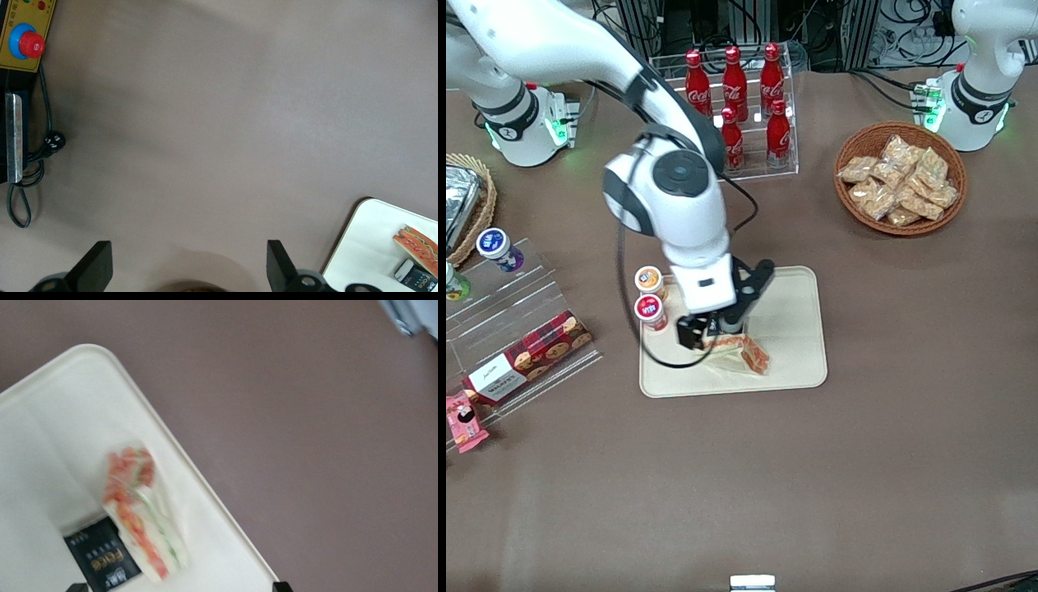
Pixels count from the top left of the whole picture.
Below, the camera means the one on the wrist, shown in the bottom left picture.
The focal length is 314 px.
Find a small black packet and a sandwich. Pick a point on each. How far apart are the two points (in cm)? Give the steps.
Small black packet: pixel (102, 561), depth: about 32.4 cm
Sandwich: pixel (139, 517), depth: about 33.7 cm
Gap across the image: about 5.7 cm
Depth gap = 33.7 - 32.4 = 1.3 cm
Total distance = sqrt(gap across the image^2 + depth gap^2) = sqrt(5.7^2 + 1.3^2) = 5.8 cm
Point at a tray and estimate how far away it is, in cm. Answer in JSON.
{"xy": [21, 460], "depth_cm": 33.4}
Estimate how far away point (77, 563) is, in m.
0.320
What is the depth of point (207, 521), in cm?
36.8
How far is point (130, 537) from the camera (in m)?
0.331
